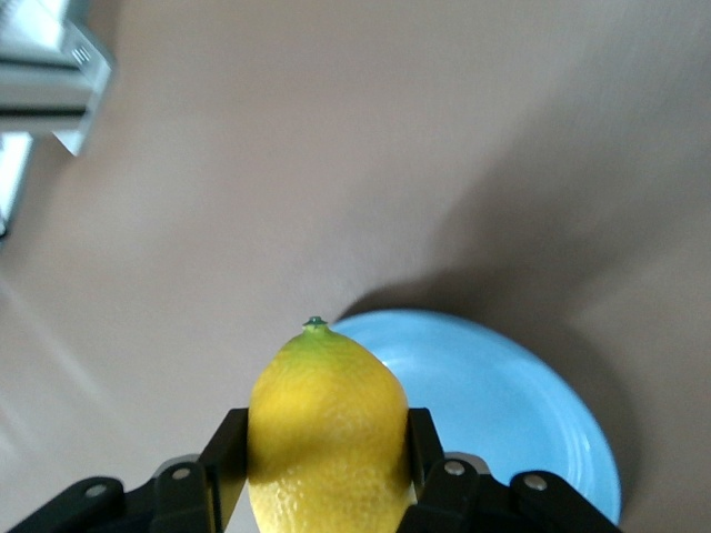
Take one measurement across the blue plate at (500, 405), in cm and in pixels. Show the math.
True size: about 15.7 cm
Edge pixels: (344, 320), (617, 473)
Size in pixels = sqrt((617 - 344)^2 + (473 - 320)^2) = 313 px
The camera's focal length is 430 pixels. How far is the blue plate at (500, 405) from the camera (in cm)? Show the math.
Depth = focal length * true size / size in pixels = 430 * 15.7 / 313 = 21.6 cm
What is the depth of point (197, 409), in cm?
37.8
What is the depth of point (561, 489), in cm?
10.2
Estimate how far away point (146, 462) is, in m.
0.444
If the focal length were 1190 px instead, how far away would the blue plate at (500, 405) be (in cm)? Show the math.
Depth = focal length * true size / size in pixels = 1190 * 15.7 / 313 = 59.7 cm
